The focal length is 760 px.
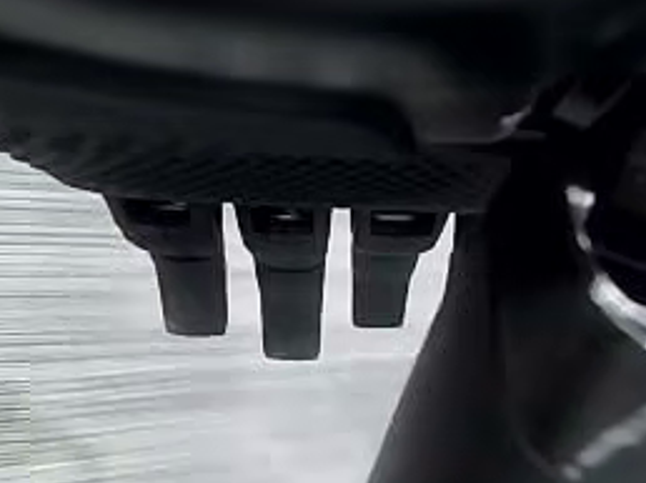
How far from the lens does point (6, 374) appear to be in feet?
1.75

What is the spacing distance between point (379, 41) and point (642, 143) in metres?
0.02

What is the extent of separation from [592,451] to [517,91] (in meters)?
0.03

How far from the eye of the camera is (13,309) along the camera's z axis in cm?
53.9

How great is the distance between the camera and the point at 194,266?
15.3 cm

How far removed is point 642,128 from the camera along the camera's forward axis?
0.06 m

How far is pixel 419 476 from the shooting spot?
75 mm

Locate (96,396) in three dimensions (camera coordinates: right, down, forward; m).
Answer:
(-0.160, 0.112, 0.545)

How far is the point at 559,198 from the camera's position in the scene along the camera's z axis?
0.213ft

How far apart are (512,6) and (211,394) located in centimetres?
54.0

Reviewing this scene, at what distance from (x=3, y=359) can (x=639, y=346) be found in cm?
53.8

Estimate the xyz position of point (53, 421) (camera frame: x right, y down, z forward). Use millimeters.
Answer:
(-186, 127, 535)

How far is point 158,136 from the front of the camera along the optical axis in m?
0.07

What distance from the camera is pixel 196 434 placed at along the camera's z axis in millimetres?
561

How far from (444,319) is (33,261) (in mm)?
517

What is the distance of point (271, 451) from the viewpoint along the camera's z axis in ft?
1.89

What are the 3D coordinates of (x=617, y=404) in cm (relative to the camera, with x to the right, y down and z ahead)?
(2.4, 1.3, 6.0)
